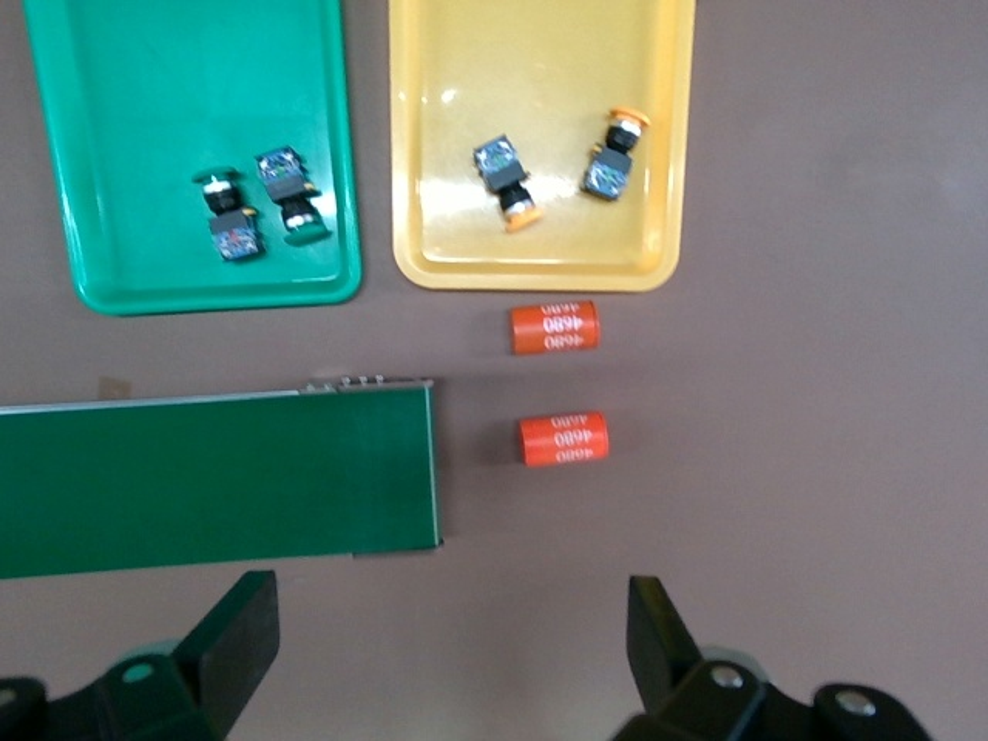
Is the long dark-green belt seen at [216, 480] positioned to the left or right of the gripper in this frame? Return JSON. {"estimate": "left"}
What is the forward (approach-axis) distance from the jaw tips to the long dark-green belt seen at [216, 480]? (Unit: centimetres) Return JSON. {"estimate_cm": 35.2}
